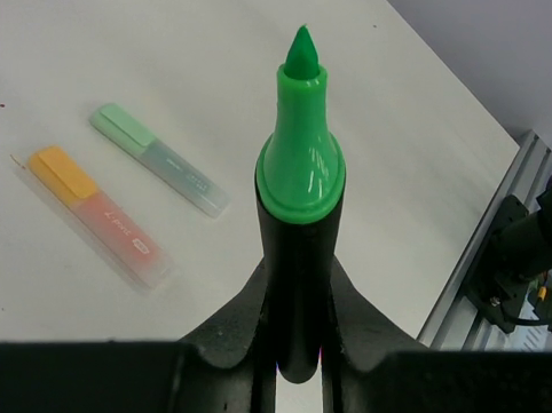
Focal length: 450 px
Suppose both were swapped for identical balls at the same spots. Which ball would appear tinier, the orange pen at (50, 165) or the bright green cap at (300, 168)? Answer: the orange pen
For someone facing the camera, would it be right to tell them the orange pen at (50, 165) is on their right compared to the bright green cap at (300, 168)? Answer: yes
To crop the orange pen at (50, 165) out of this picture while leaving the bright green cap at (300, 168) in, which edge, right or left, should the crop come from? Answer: left
